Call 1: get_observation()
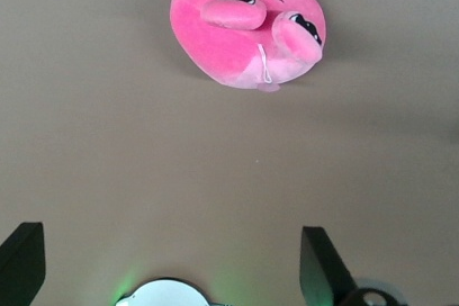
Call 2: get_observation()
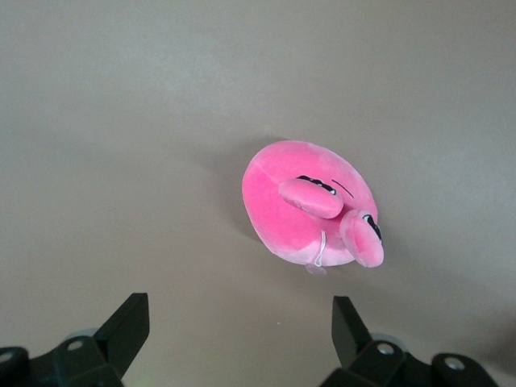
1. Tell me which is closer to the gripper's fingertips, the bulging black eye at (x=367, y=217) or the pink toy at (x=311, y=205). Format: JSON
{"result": "pink toy"}
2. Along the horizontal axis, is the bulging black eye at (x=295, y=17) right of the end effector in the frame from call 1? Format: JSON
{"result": true}
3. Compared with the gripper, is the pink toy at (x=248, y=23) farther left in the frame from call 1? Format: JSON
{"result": false}
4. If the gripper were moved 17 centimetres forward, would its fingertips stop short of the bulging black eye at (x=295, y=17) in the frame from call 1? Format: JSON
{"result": true}
